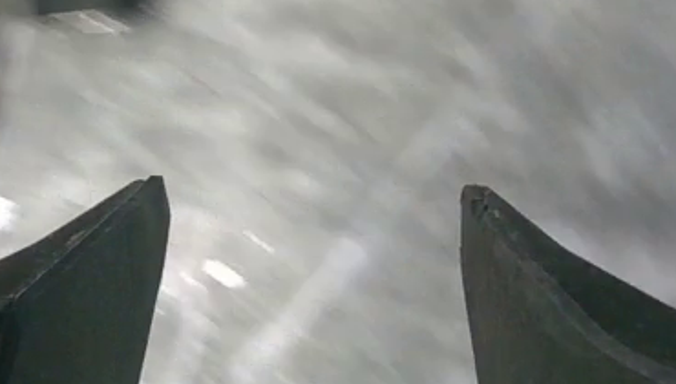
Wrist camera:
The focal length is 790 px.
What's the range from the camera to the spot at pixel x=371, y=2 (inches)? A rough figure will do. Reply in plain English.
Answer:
In camera coordinates, the spot at pixel x=371, y=2 has a depth of 9 inches.
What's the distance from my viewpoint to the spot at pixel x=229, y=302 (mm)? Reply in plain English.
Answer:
The spot at pixel x=229, y=302 sits 252 millimeters from the camera.
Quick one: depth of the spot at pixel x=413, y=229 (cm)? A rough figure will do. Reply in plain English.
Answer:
The spot at pixel x=413, y=229 appears at a camera distance of 24 centimeters.
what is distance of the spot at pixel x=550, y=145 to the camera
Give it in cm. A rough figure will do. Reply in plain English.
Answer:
The distance between the lens and the spot at pixel x=550, y=145 is 23 centimeters.
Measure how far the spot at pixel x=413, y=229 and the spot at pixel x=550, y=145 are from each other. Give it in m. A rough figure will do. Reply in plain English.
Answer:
The distance from the spot at pixel x=413, y=229 to the spot at pixel x=550, y=145 is 0.05 meters.
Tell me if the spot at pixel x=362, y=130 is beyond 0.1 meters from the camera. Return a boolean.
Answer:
True
